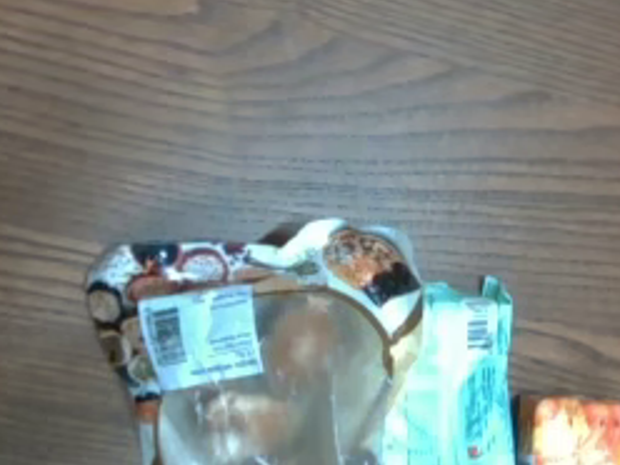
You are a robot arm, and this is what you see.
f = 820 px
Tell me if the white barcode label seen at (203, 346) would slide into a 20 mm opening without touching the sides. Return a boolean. False
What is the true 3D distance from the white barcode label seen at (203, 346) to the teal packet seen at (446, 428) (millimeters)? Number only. 120
